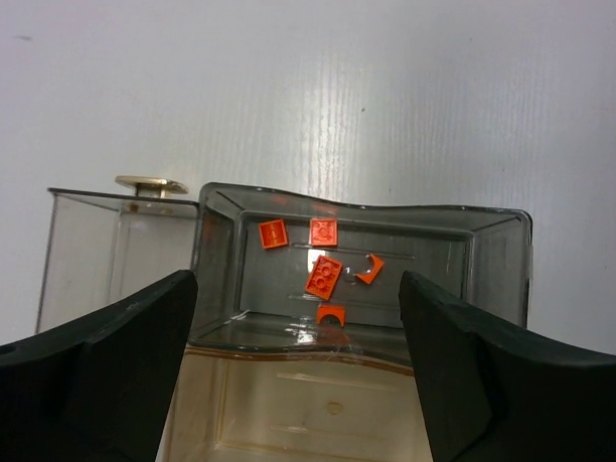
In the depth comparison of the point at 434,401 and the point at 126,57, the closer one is the point at 434,401.
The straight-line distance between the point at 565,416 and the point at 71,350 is 85 mm.
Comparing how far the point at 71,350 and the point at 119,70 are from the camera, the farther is the point at 119,70.
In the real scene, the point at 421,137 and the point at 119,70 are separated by 211 mm, point to point.
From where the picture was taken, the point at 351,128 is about 259 mm away.
